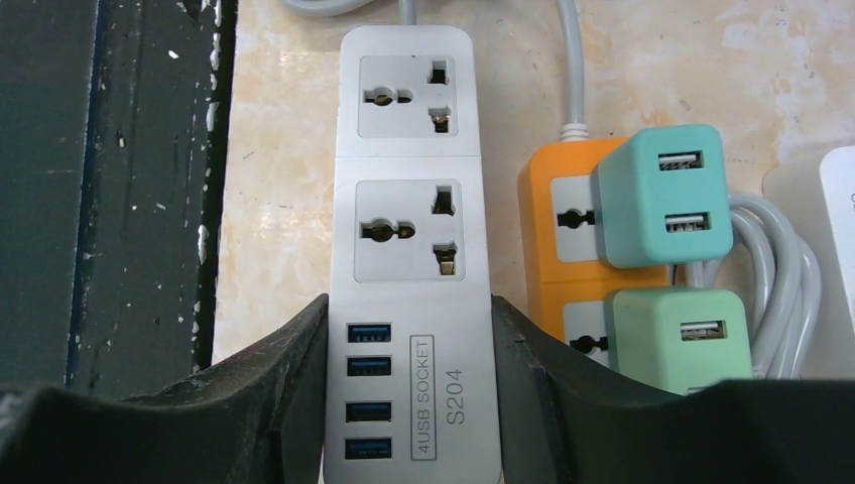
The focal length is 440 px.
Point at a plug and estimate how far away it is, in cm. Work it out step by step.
Pixel: (663, 207)
Opposite edges: (653, 128), (668, 263)
Span in pixels = √((668 − 653)² + (263 − 128)²) = 136 px
Physical span ≈ 3.9 cm
Depth = focal length × physical span ÷ span in pixels = 440 × 3.9 ÷ 136 = 12.6 cm
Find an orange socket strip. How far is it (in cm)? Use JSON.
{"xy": [565, 282], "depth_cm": 16.8}
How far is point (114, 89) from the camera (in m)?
0.220
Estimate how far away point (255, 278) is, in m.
0.209
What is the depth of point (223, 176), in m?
0.214
